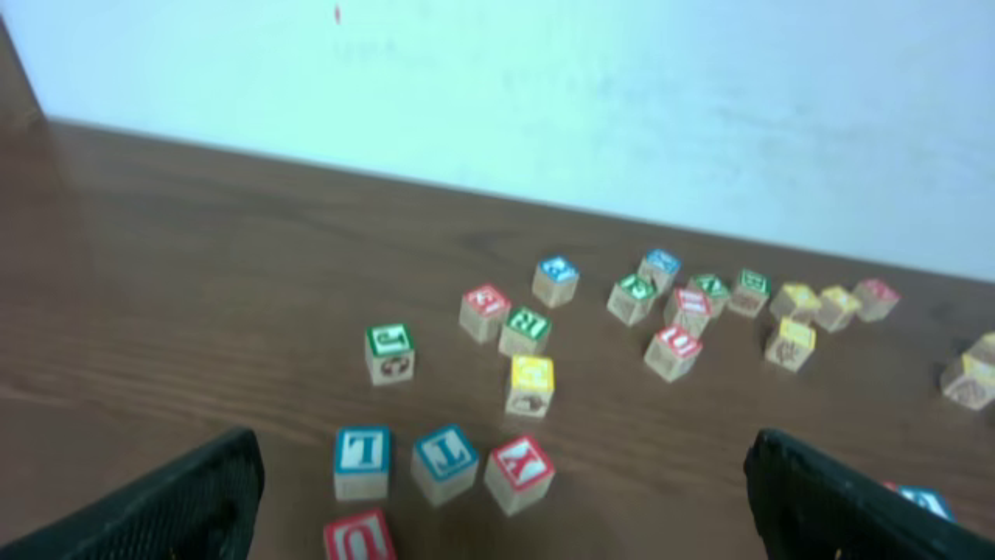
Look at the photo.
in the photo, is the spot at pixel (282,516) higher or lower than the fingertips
Lower.

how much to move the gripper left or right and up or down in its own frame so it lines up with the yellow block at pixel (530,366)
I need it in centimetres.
2.2 cm to the right, 14.4 cm down.

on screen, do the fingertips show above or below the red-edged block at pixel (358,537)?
Above.

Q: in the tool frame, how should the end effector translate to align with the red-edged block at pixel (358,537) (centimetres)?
7.3 cm to the left, 16.0 cm down.

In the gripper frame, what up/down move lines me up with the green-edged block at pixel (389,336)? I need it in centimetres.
12.5 cm down.

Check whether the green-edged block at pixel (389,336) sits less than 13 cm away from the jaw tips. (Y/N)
N.

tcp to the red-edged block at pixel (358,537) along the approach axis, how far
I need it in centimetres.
10.3 cm.

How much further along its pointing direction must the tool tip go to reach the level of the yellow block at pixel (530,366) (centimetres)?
23.0 cm.

